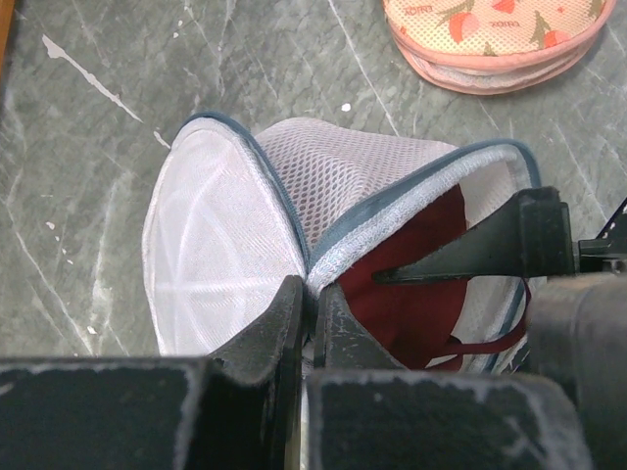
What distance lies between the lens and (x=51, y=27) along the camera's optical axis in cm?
33.4

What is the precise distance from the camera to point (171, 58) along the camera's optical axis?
335 mm

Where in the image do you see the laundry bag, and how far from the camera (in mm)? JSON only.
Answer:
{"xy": [215, 246], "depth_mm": 185}

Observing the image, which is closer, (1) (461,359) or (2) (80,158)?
(1) (461,359)

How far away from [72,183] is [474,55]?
1.025 ft

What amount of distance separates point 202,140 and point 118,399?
169 millimetres

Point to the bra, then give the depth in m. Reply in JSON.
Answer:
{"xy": [409, 304], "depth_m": 0.231}

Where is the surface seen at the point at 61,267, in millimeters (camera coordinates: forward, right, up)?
(315, -183, -24)

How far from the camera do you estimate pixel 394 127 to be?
0.336 m

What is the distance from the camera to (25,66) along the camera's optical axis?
33.0 centimetres

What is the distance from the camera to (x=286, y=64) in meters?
0.338

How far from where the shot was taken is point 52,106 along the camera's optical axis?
327 mm

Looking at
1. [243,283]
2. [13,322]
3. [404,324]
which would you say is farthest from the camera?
[13,322]

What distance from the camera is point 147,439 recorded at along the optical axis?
31mm

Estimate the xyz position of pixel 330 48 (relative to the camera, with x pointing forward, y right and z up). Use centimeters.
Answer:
(34.1, 1.4, 15.1)

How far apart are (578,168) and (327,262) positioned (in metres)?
0.302

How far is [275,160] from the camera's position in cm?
20.1

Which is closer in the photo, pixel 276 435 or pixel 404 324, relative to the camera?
pixel 276 435

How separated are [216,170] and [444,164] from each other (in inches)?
3.71
